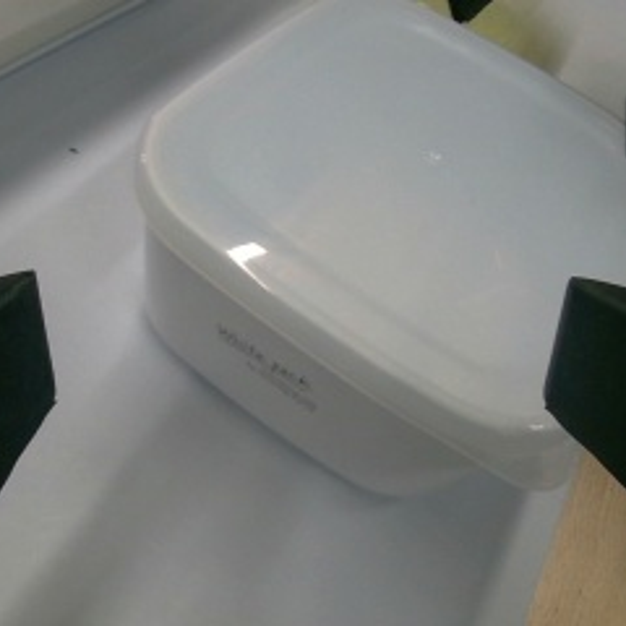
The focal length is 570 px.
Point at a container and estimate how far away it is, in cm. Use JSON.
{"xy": [301, 288], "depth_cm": 11.2}
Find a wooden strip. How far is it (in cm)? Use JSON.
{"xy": [603, 564], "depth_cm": 17.1}
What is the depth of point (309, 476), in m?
0.157
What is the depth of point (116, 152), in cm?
20.4
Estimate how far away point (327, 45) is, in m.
0.155
